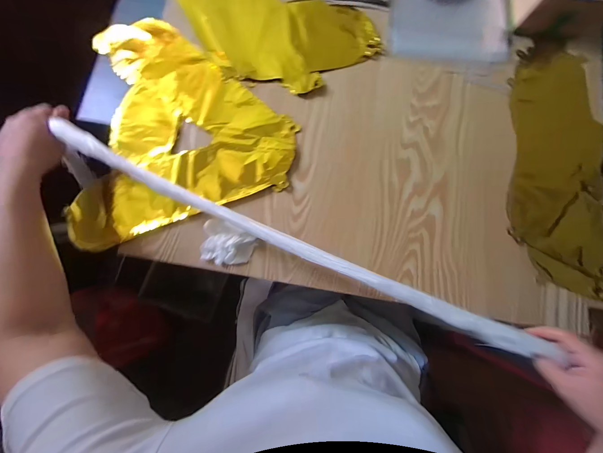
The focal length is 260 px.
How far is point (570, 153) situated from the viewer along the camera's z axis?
0.466 m

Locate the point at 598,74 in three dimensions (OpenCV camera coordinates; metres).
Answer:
(0.562, -0.287, 0.497)

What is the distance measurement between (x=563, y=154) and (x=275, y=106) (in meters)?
0.518

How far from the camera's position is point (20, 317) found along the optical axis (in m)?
0.275

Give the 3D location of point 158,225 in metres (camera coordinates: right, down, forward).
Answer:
(-0.224, -0.001, 0.411)

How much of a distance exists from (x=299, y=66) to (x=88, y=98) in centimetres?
37.9

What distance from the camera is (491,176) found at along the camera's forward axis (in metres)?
0.437

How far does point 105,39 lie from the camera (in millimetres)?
477

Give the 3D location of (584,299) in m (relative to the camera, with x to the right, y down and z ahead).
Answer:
(0.445, 0.115, 0.413)

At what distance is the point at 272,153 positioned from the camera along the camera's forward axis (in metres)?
0.430

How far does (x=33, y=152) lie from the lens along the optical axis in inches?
13.26

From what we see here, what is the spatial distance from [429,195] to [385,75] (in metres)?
0.230

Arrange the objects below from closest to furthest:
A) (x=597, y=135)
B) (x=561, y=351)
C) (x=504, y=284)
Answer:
(x=561, y=351) → (x=504, y=284) → (x=597, y=135)

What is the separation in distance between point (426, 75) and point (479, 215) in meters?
0.262

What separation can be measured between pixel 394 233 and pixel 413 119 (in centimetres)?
20.3

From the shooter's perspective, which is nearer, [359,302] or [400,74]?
[400,74]

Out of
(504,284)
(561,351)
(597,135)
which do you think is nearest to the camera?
(561,351)

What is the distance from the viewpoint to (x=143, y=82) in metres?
0.442

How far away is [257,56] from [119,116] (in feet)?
0.829

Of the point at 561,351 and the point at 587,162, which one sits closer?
the point at 561,351

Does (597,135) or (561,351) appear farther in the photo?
(597,135)

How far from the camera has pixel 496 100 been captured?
46.2 cm

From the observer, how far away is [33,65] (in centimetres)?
74.7
